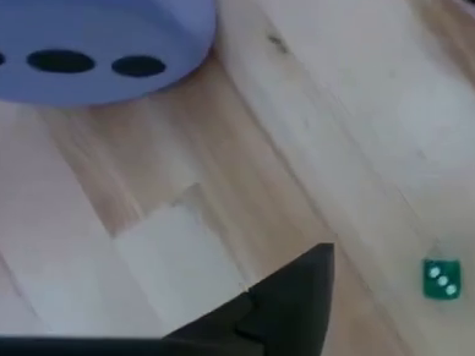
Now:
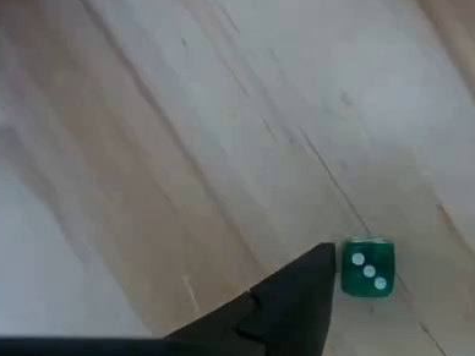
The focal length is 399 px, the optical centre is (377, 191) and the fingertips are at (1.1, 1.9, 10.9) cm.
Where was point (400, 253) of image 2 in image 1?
[464, 266]
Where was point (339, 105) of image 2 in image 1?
[413, 156]
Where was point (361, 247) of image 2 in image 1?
[436, 264]
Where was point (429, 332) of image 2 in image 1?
out of view
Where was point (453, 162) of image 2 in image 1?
out of view
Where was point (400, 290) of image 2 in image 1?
[466, 294]
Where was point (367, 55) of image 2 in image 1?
[431, 118]
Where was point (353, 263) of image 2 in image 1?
[430, 275]
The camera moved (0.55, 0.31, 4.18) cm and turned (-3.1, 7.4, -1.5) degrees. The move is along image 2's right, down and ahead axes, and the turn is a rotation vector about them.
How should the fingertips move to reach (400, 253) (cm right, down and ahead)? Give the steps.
In image 1: (464, 266)
Lens distortion: small
Without the rotation = (464, 266) rotated by (3.1, -7.4, 1.5) degrees = (409, 244)
Parallax in x = 409 - 400 = 9 px, too small to triangulate
Estimated depth ~ 11.5 cm
Right of the camera = (x - centre x) * depth / focal length = (400 - 377) * 11.5 / 399 = 0.7 cm
Down from the camera = (y - centre y) * depth / focal length = (253 - 191) * 11.5 / 399 = 1.8 cm
From the fingertips = (right, down, depth) - fingertips = (0.7, 1.8, 11.5) - (1.1, 1.9, 10.9) = (-0.4, -0.1, 0.6) cm
Would closing now pinch that exact spot? maybe
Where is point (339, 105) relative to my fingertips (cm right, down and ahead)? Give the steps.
In image 1: (413, 156)
Lens distortion: small
Without the rotation = (413, 156) rotated by (3.1, -7.4, 1.5) degrees = (363, 135)
Parallax in y = 135 - 105 = 30 px
Pixels from centre = 135 - 191 = -56 px
Depth = (focal length * move down - pixels from centre * move ahead) / parallax = (399 * 0.31 - (-56) * 4.18) / 30 = (123.69 - (-234.08)) / 30 = 357.77 / 30 = 11.9 cm
Right of the camera = (x - centre x) * depth / focal length = (339 - 377) * 11.9 / 399 = -1.1 cm
Down from the camera = (y - centre y) * depth / focal length = (105 - 191) * 11.9 / 399 = -2.6 cm
From the fingertips = (right, down, depth) - fingertips = (-1.1, -2.6, 11.9) - (1.1, 1.9, 10.9) = (-2.2, -4.5, 1.0) cm
Would closing now pinch that exact spot? no
